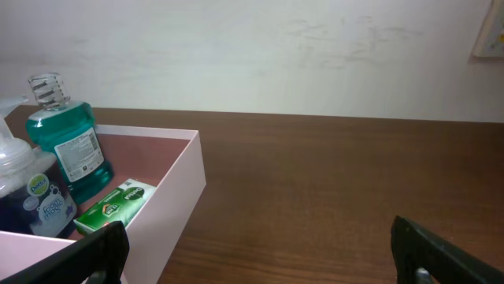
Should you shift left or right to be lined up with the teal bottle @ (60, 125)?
Left.
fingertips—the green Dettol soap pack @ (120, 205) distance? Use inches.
About 10.8 inches.
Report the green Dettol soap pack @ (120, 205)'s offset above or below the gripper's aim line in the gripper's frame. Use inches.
5.2 inches down.
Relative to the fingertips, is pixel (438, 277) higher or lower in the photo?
Lower.
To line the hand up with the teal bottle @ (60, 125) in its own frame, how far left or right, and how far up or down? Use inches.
9.3 inches left, then 1.6 inches down.
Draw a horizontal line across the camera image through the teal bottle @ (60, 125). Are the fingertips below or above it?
Below.
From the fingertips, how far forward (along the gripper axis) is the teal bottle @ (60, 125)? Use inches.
About 8.6 inches.
